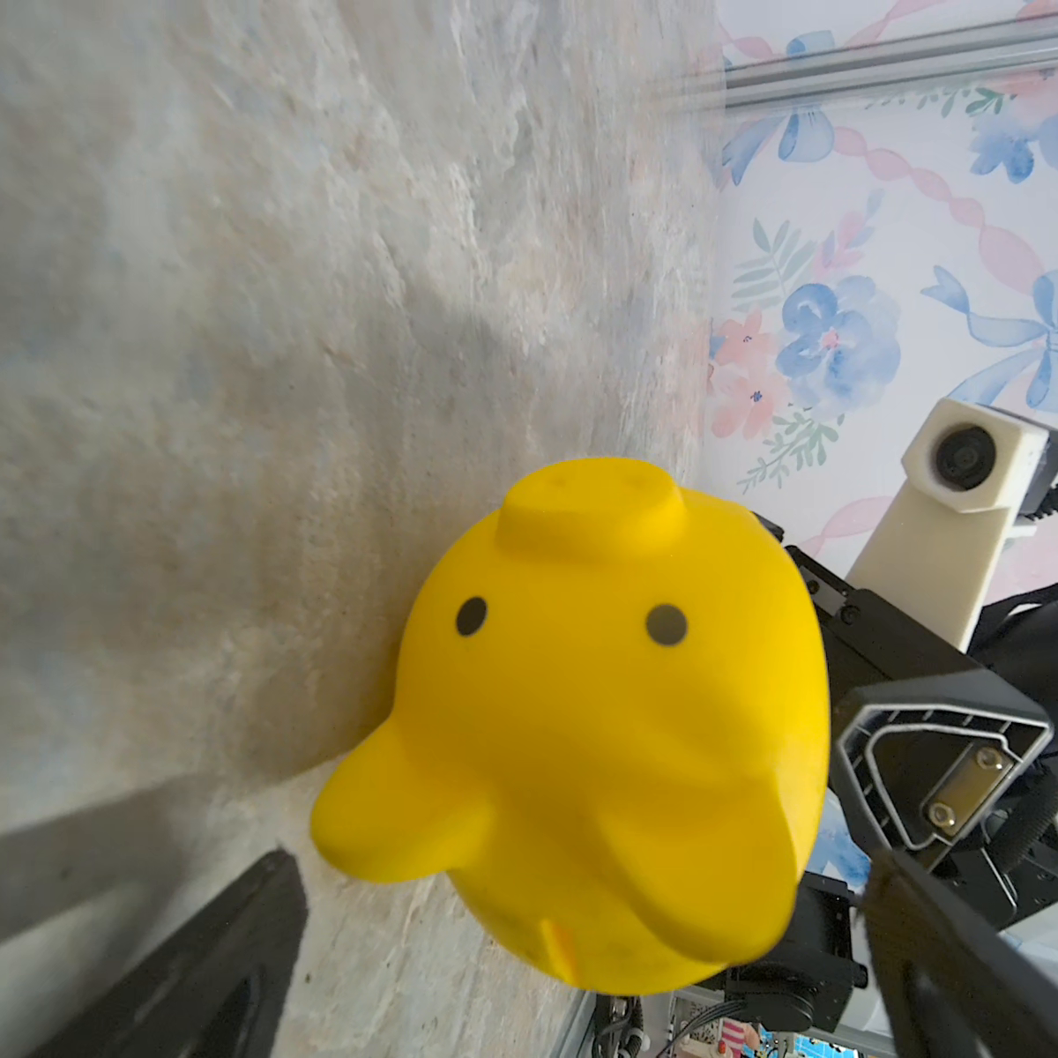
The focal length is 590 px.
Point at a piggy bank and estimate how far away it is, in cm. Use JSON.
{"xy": [591, 762], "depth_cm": 9.2}
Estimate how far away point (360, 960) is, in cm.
13.5
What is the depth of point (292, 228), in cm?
10.6
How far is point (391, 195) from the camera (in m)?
0.131
